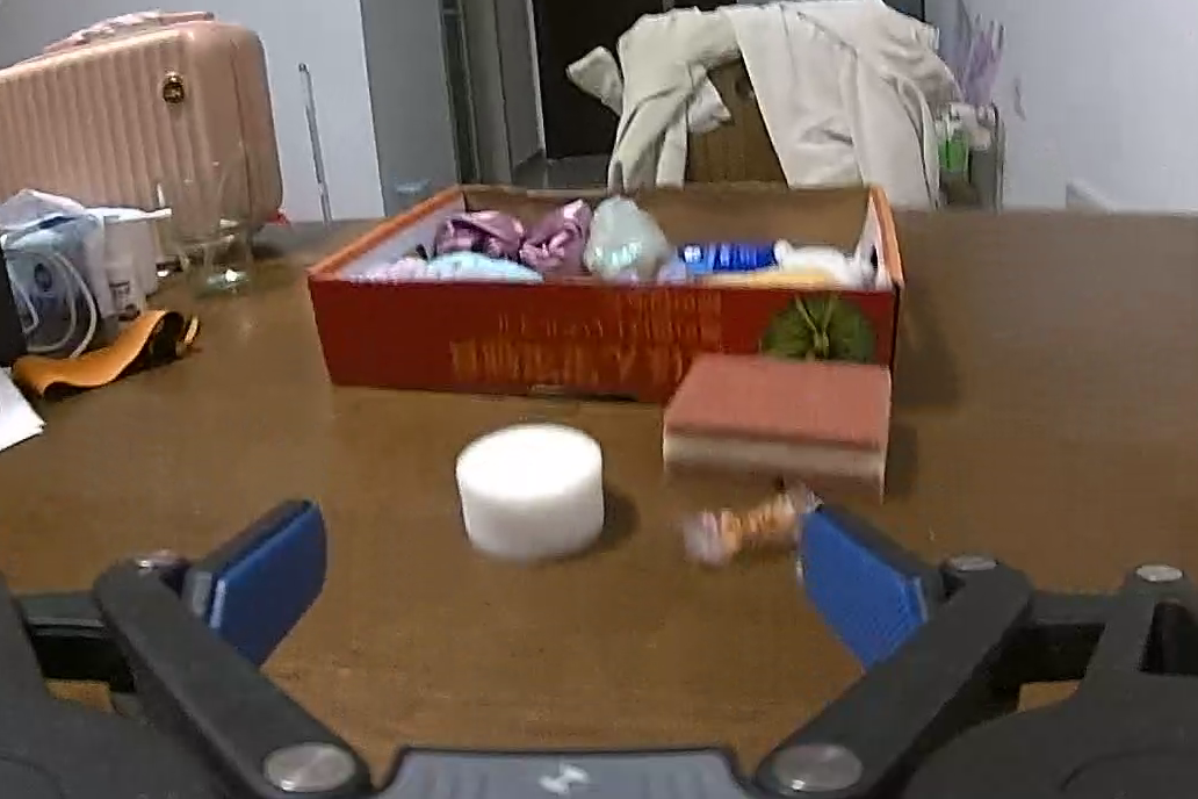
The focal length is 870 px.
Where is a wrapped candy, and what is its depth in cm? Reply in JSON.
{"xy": [743, 524], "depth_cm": 32.5}
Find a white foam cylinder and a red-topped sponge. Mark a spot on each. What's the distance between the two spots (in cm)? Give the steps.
White foam cylinder: pixel (531, 488), depth: about 33.3 cm
Red-topped sponge: pixel (779, 419), depth: about 36.4 cm
Difference in the image plane: about 10.8 cm
Depth difference = 36.4 - 33.3 = 3.1 cm
Total distance = sqrt(difference in the image plane^2 + depth difference^2) = sqrt(10.8^2 + 3.1^2) = 11.2 cm
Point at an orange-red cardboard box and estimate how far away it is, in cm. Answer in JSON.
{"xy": [599, 351], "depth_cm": 44.6}
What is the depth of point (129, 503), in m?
0.39
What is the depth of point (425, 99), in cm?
348.4
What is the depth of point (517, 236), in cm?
64.4
